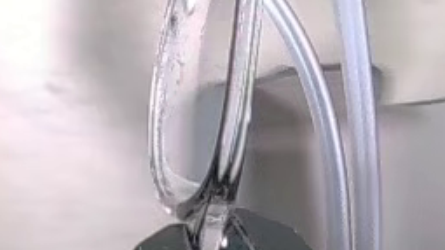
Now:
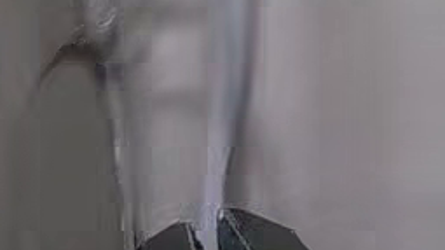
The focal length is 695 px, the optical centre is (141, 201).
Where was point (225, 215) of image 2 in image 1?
on the gripper
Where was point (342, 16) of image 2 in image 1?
out of view
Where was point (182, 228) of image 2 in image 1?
on the gripper
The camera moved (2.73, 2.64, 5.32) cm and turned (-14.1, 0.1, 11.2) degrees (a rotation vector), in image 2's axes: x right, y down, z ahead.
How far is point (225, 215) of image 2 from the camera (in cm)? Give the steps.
Same point in image 1: it moves with the camera, so can't triangulate
Estimated depth ≈ 9.4 cm
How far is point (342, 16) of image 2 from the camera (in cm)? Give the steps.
Same point in image 1: out of view, so can't triangulate
Estimated depth ≈ 11.4 cm
